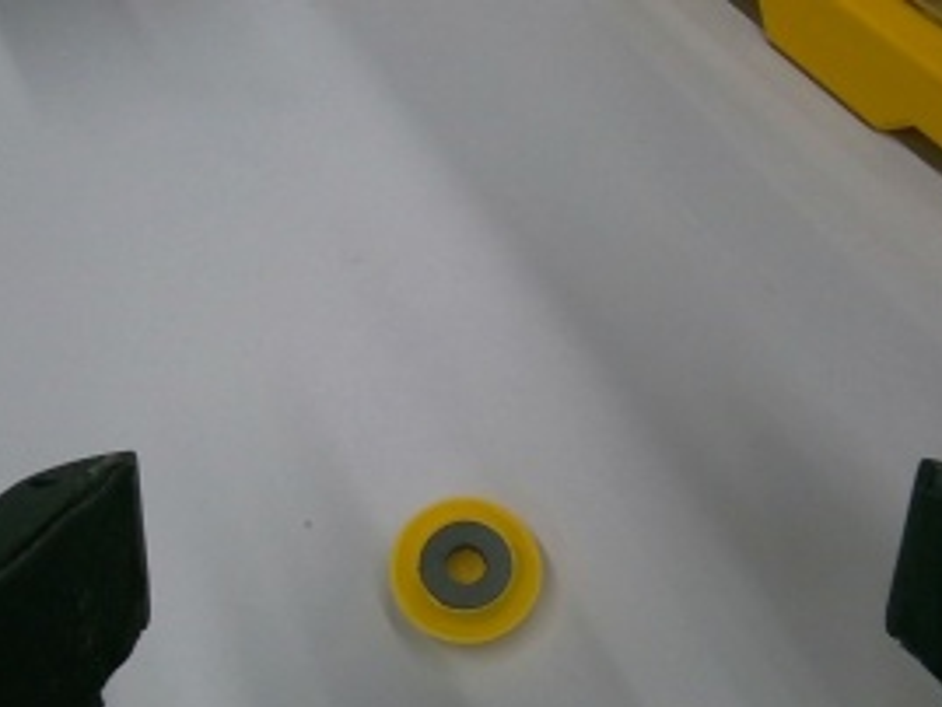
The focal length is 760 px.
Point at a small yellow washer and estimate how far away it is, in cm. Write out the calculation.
Pixel: (463, 565)
Edges: (393, 570), (541, 570)
Size in the image = 541 - 393 = 148 px
Actual size ≈ 2.9 cm
Depth = focal length * actual size / size in the image = 760 * 2.9 / 148 = 14.9 cm
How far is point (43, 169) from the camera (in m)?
0.22
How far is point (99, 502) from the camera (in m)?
0.08
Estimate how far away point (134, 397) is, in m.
0.18
